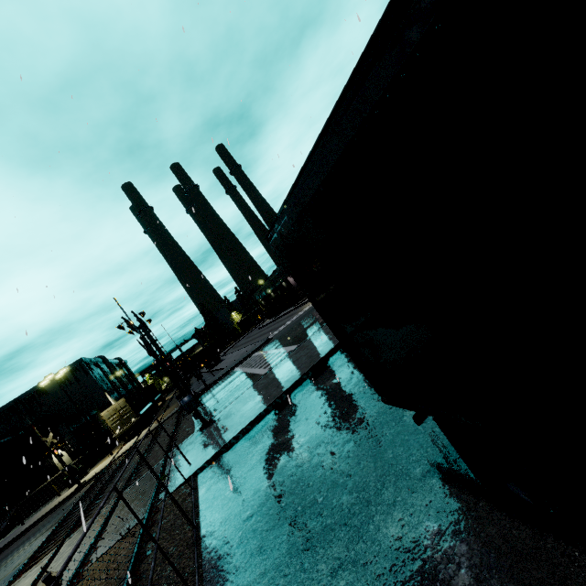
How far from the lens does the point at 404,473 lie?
4383 mm

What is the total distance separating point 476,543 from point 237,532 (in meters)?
3.96

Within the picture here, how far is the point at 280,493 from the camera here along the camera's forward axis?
18.9 ft

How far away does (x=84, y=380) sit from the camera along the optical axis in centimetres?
5431

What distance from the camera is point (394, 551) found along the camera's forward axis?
3.46 meters

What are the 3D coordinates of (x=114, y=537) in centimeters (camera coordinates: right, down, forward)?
(-514, 705, 846)

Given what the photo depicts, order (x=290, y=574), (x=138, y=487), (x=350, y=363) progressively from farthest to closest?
(x=138, y=487)
(x=350, y=363)
(x=290, y=574)

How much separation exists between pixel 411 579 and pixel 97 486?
23618 millimetres

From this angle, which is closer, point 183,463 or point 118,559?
point 118,559

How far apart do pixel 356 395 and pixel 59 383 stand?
32.9 m

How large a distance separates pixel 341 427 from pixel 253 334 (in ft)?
208

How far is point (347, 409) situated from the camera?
7285mm

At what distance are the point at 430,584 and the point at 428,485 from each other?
115cm

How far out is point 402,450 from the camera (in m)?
4.84

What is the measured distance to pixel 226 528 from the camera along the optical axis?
549cm

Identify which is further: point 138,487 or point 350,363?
point 138,487

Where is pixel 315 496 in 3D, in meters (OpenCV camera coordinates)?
(0.40, 3.62, 5.21)

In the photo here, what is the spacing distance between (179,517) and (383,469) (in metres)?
5.36

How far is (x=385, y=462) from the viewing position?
4.83 m

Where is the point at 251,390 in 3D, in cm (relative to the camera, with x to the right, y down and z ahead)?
(-201, 470, 1412)

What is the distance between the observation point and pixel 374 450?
5301mm

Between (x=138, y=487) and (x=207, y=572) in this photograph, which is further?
(x=138, y=487)

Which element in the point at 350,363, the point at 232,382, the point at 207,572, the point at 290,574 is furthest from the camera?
the point at 232,382
